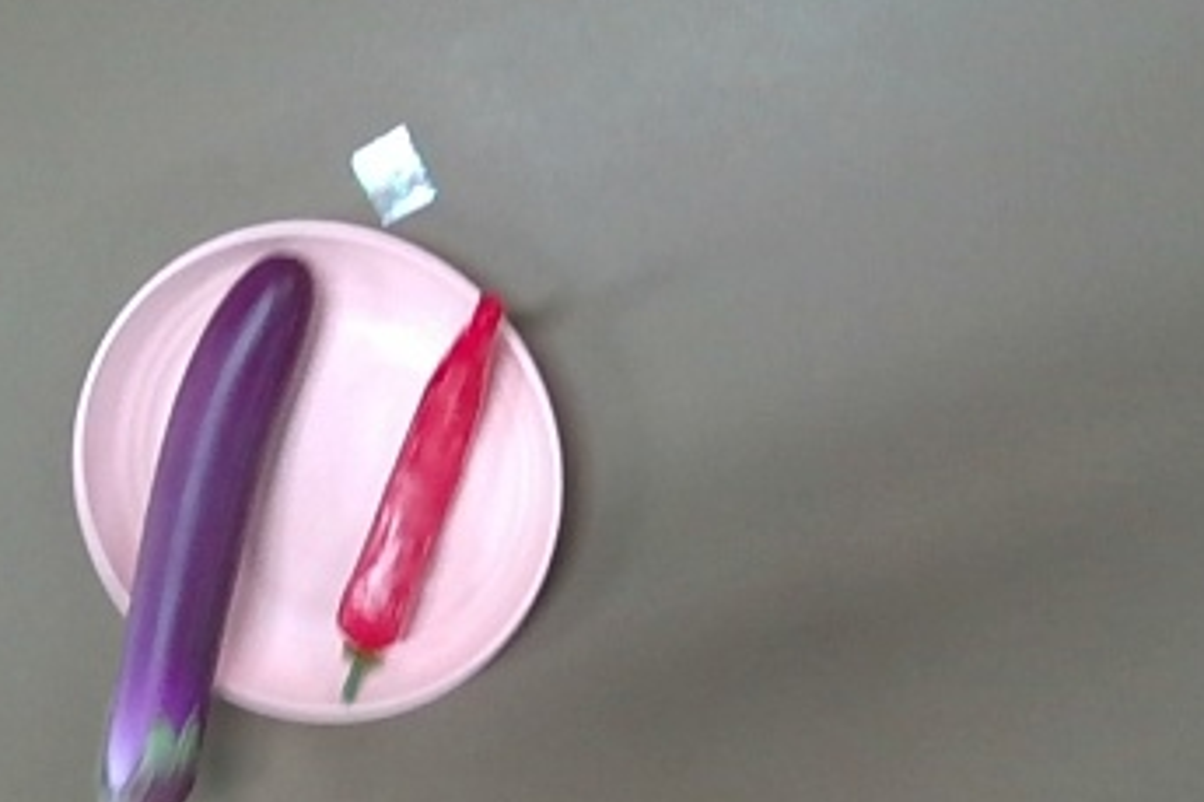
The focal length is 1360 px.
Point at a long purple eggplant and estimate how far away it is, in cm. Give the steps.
Position in the image: (239, 372)
Endpoints: (137, 553), (236, 578)
Apparent size = √((236 − 137)² + (578 − 553)²) = 102 px
True size ≈ 3.8 cm
Distance = focal length × true size ÷ apparent size = 1360 × 3.8 ÷ 102 = 50.7 cm
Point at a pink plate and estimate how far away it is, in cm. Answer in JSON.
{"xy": [393, 302], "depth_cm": 53.0}
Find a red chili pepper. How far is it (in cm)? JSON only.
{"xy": [418, 495], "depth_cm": 52.5}
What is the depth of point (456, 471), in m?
0.53
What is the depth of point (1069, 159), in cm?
50.3
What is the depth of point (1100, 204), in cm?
50.4
